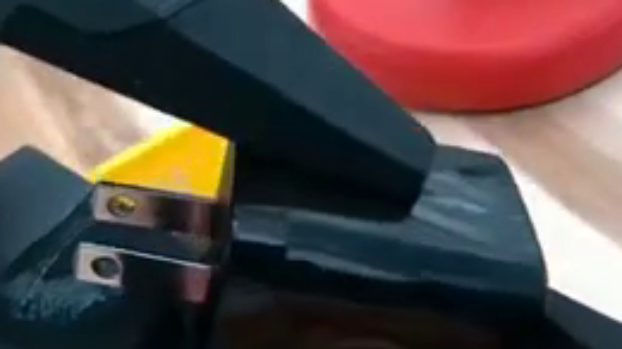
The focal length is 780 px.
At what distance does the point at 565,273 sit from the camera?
24.8 cm

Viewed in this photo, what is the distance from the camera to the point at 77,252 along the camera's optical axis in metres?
0.103

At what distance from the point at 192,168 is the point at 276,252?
16.3 cm

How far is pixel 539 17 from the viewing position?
294mm

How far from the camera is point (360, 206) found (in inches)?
3.74

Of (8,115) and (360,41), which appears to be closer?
(360,41)

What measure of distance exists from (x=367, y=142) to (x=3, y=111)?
0.317m

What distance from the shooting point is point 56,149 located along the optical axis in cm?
34.1

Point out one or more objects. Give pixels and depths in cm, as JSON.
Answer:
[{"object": "black block", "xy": [352, 319], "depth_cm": 9.0}]

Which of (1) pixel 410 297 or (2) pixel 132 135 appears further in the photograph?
(2) pixel 132 135

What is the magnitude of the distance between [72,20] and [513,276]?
0.190 ft

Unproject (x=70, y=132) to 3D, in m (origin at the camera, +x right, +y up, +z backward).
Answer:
(-0.109, 0.019, -0.346)

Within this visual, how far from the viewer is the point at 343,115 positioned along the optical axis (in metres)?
0.093

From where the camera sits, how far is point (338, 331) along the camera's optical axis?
91 mm

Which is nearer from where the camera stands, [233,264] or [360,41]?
[233,264]

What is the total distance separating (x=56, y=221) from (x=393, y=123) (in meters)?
0.055

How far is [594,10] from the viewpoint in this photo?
293mm

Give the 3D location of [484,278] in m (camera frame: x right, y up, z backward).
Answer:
(0.020, -0.012, -0.091)
